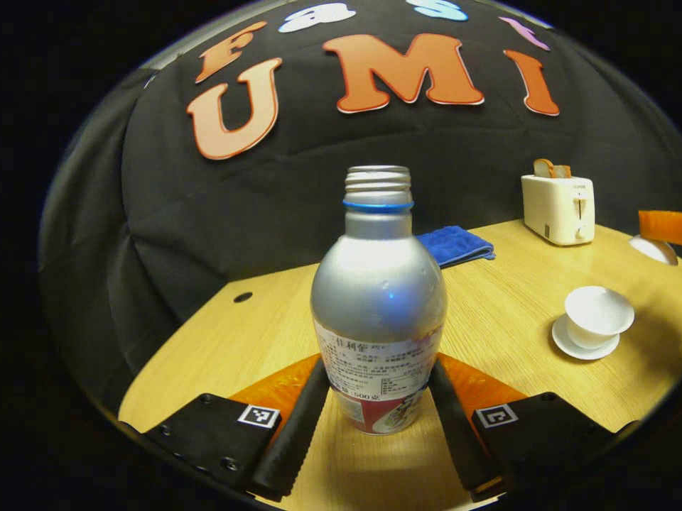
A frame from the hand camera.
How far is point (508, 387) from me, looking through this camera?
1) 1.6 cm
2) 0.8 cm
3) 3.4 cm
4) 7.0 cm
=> 4)
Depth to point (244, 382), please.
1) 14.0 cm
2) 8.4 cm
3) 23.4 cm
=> 3)
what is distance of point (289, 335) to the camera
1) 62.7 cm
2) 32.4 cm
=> 2)
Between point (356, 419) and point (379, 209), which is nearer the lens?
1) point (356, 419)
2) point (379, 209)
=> 2)
